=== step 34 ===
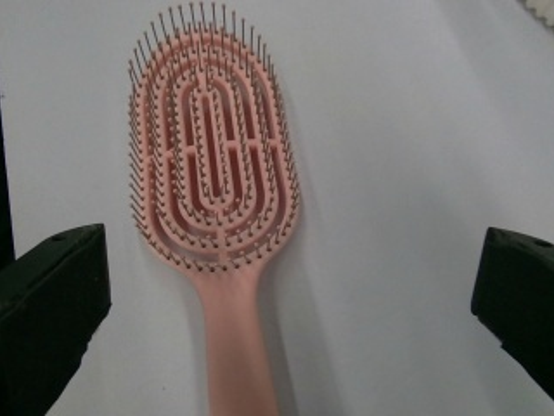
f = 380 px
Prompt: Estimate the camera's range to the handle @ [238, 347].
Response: About 13.4 cm.

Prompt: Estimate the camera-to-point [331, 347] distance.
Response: About 15.7 cm.

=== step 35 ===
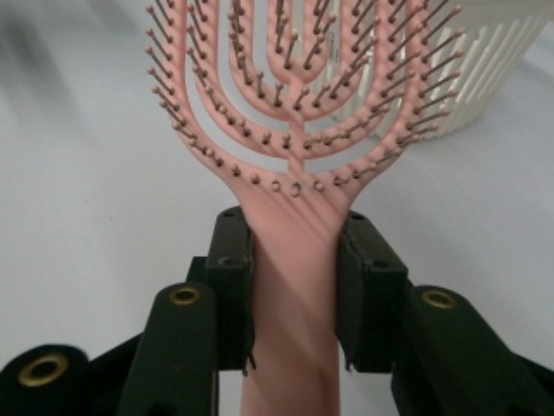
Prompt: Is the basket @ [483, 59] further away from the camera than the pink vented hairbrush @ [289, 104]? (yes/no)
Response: Yes.

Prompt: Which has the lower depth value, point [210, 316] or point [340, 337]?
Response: Point [210, 316].

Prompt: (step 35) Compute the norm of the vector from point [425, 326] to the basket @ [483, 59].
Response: About 18.3 cm.

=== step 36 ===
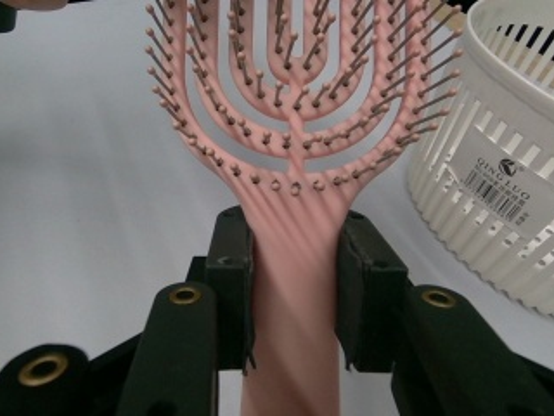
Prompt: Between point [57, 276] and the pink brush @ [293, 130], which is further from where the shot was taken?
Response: Point [57, 276].

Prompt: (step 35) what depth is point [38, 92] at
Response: About 27.7 cm.

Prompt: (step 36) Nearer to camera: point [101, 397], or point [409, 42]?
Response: Point [101, 397].

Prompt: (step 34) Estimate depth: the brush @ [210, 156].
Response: About 16.6 cm.

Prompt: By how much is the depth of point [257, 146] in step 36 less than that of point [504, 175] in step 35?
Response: 14.9 cm.

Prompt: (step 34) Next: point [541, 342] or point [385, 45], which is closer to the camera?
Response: Point [541, 342].

